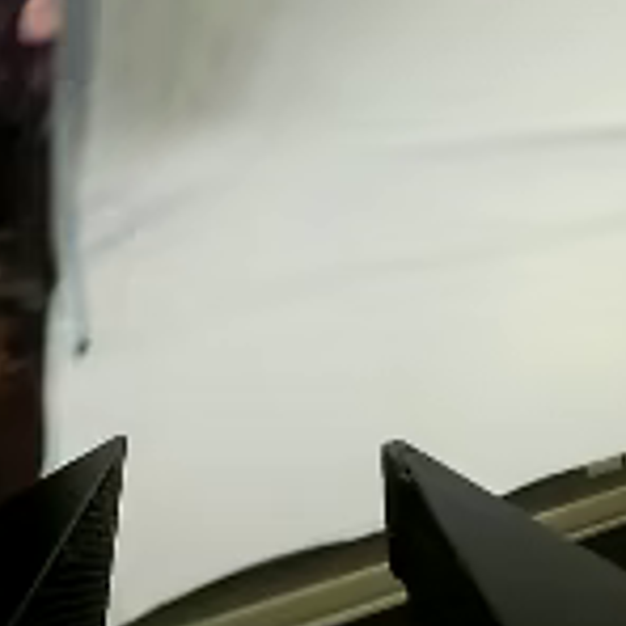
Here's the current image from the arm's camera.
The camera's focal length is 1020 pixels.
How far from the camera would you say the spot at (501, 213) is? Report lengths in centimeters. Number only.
33.3
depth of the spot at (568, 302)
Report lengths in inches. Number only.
15.5
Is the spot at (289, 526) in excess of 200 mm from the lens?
Yes
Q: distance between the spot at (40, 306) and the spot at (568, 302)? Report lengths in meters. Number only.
0.216
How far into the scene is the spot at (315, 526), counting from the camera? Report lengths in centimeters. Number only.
42.0
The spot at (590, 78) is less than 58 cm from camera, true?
Yes
